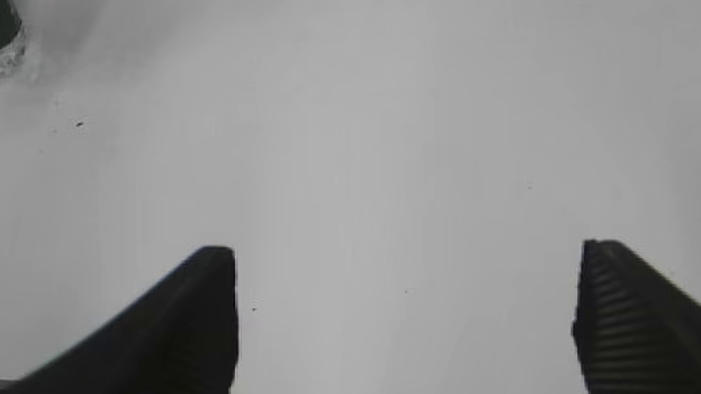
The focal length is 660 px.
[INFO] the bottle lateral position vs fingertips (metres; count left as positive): 0.240
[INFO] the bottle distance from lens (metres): 0.404
